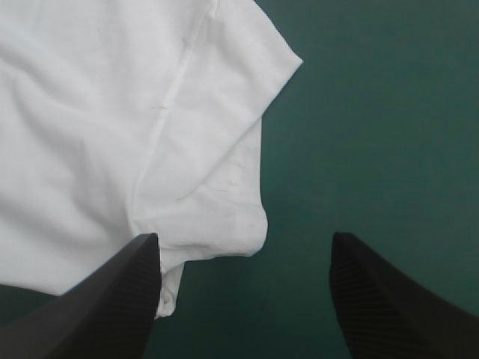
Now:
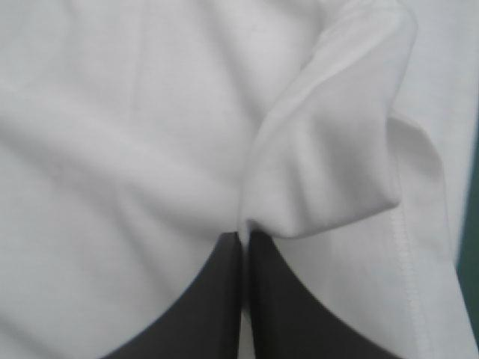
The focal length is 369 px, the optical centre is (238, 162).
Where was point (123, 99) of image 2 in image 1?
[38, 26]
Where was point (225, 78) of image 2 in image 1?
[110, 22]
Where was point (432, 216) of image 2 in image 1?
[221, 112]
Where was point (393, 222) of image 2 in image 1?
[201, 114]
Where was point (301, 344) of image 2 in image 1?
on the gripper
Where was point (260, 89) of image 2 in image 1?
[132, 32]
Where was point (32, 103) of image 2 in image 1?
out of view
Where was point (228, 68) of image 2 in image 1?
[113, 16]
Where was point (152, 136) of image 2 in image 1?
[57, 53]
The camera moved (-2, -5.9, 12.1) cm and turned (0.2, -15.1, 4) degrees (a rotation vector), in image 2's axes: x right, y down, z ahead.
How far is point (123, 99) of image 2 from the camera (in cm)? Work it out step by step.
In image 1: (38, 26)
Lens distortion: small
Without the rotation = (38, 26) rotated by (-0.2, 15.1, -4) degrees = (143, 51)
Shift in y = 51 − 99 = -48 px
Pixels from centre = 51 − 162 = -111 px
Depth = (focal length × move down − pixels from centre × move ahead) / shift = (369 × (-5.9) − (-111) × 12.1) / (-48) = (-2177.1 − (-1343.1)) / (-48) = -834 / (-48) = 17.4 cm
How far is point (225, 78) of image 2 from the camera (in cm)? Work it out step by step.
In image 1: (110, 22)
Lens distortion: small
Without the rotation = (110, 22) rotated by (-0.2, 15.1, -4) degrees = (203, 37)
Shift in y = 37 − 78 = -41 px
Pixels from centre = 37 − 162 = -125 px
Depth = (focal length × move down − pixels from centre × move ahead) / shift = (369 × (-5.9) − (-125) × 12.1) / (-41) = (-2177.1 − (-1512.5)) / (-41) = -664.6 / (-41) = 16.2 cm
